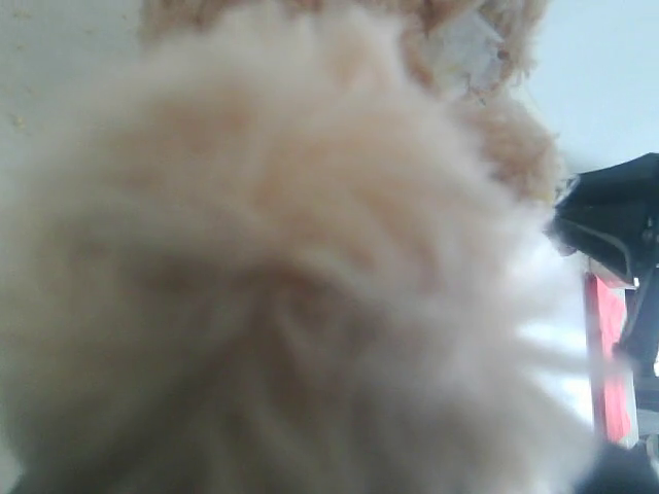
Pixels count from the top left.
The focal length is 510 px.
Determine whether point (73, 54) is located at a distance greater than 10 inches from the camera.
No
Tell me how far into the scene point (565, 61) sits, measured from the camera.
Around 30.7 inches
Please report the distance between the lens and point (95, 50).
Around 8.4 inches
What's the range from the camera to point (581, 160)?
Around 43.8 inches
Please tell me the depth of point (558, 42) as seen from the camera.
Around 29.2 inches
